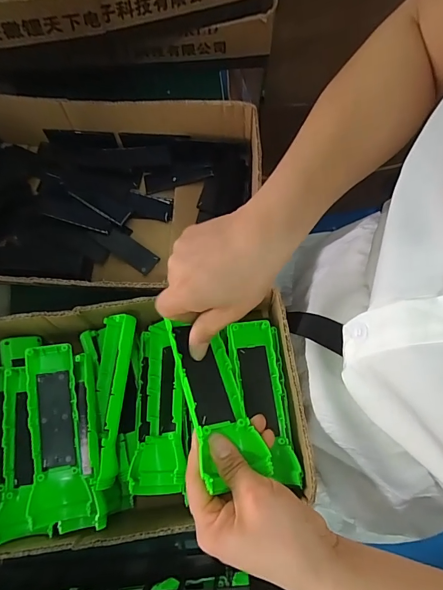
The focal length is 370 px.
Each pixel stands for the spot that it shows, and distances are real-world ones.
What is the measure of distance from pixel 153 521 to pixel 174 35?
58.1 cm

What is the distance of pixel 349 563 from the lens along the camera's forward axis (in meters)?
0.217

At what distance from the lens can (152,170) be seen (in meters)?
0.516

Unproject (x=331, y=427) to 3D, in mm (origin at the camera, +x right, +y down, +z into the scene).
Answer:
(102, 124, 331)

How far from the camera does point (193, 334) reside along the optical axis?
0.302 metres

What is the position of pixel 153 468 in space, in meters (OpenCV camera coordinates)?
(-0.065, 0.172, 0.353)

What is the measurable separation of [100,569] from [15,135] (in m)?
0.552

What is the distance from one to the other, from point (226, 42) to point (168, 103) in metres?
0.151

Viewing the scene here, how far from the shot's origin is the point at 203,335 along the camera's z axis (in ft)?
0.983

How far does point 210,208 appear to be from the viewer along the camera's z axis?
480 mm

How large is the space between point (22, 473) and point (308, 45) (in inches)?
31.68

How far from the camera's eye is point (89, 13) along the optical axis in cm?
44.5

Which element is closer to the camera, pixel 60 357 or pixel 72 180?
pixel 60 357

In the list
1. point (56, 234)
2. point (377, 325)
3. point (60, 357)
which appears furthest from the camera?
point (56, 234)

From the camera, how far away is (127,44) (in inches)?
20.80

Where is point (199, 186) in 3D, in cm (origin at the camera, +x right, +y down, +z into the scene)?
(-2.7, -13.6, 49.5)

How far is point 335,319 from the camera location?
326 mm

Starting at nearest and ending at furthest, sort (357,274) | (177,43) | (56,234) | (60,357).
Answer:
(357,274) → (60,357) → (56,234) → (177,43)

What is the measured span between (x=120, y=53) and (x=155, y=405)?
1.574ft

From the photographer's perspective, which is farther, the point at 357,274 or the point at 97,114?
the point at 97,114

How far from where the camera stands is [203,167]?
1.644 feet

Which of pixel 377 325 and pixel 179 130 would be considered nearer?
pixel 377 325

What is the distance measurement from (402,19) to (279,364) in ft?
0.974
